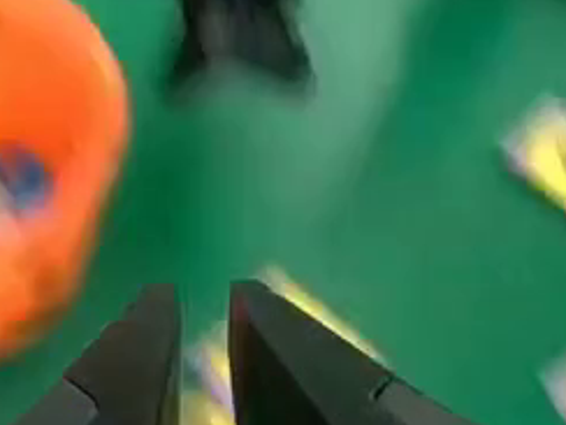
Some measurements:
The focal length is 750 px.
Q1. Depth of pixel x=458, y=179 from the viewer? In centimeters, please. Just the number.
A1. 51.9

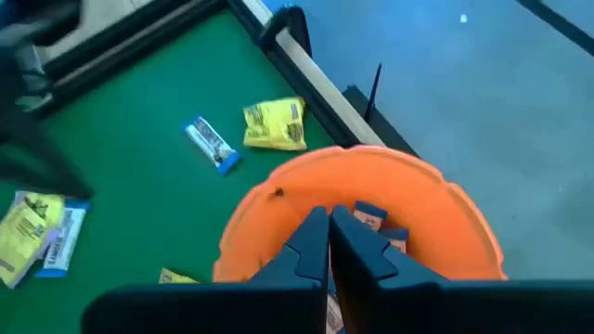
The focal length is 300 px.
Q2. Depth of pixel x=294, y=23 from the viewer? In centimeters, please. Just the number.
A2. 40.9

